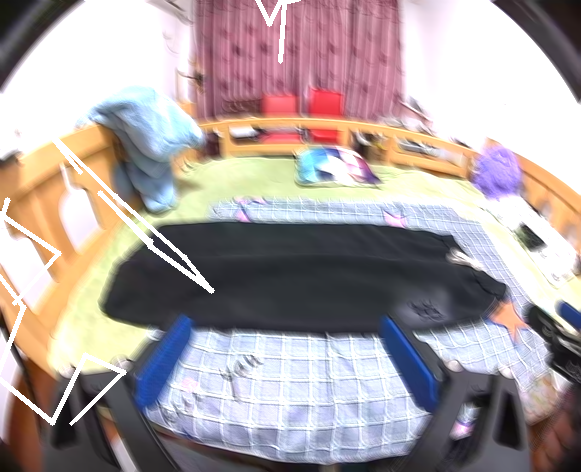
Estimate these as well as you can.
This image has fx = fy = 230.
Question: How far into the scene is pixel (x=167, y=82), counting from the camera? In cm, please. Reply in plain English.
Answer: Pixel (x=167, y=82) is at a depth of 151.3 centimetres.

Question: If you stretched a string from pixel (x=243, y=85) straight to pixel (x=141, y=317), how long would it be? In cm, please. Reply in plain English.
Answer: Straight-line distance, pixel (x=243, y=85) to pixel (x=141, y=317): 250.2 centimetres.

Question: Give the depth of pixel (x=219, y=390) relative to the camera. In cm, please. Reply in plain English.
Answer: Measured from the camera, pixel (x=219, y=390) is 26.4 centimetres away.

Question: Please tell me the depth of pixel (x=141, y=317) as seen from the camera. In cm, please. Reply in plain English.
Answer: The distance between the lens and pixel (x=141, y=317) is 34.6 centimetres.

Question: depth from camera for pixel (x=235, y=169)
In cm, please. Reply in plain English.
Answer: Pixel (x=235, y=169) lies at roughly 106.5 centimetres from the camera.

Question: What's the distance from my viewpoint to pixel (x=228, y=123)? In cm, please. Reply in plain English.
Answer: The distance between the camera and pixel (x=228, y=123) comes out to 109.8 centimetres.

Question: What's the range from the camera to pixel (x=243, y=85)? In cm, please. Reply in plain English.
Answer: Along the camera's viewing axis, pixel (x=243, y=85) is 205.4 centimetres out.

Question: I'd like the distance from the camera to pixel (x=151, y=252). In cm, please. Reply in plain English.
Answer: Along the camera's viewing axis, pixel (x=151, y=252) is 51.4 centimetres out.

